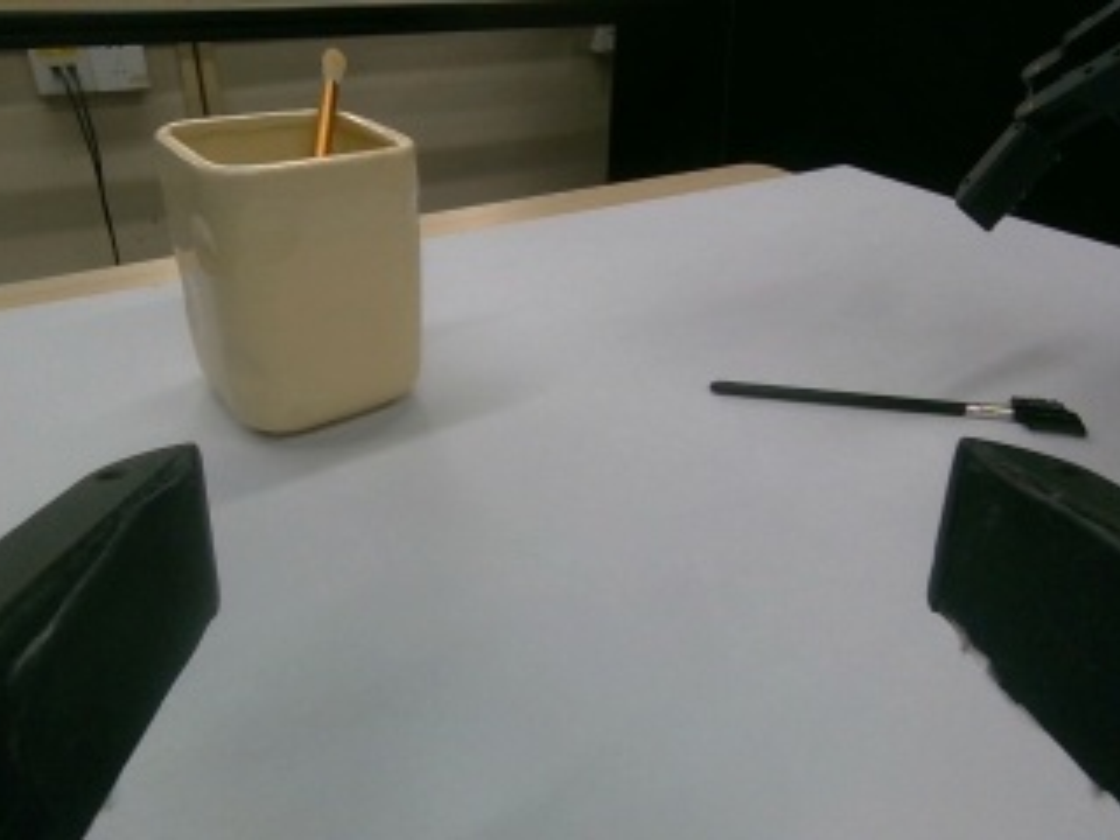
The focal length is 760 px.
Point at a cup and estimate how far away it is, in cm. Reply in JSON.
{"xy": [292, 225], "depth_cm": 26.2}
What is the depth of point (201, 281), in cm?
28.5
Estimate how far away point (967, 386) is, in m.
0.37
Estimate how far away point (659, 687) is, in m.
0.22
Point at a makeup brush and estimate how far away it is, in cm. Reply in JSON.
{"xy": [334, 61], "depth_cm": 32.0}
